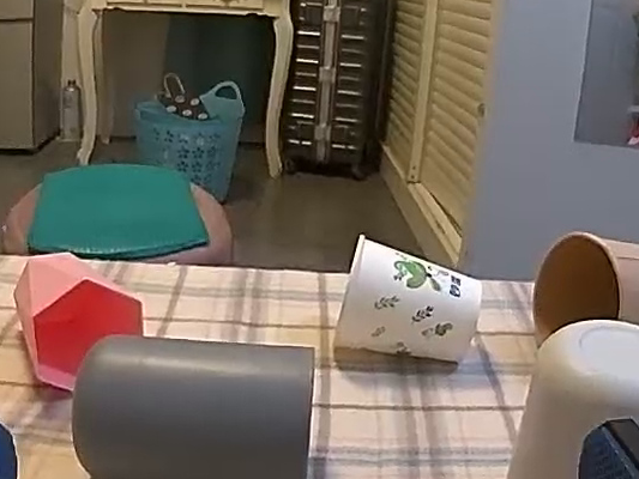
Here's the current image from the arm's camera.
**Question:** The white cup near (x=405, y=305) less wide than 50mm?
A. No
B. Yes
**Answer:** A.

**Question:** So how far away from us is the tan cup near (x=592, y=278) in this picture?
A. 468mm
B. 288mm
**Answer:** A.

